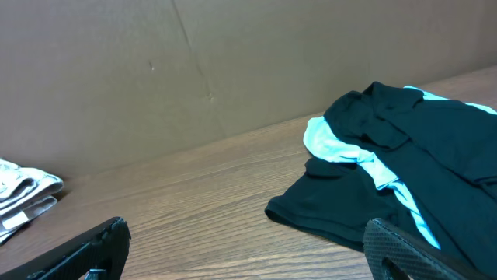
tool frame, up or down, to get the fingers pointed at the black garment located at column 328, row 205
To aim directly at the black garment located at column 328, row 205, the end effector must shift, in its own frame, down.

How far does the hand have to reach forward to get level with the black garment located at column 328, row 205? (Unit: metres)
Projected onto the approach axis, the distance from the fingertips to the black garment located at column 328, row 205 comes to 0.193 m.

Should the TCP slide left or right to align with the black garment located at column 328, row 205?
For alignment with the black garment located at column 328, row 205, the direction of travel is right.

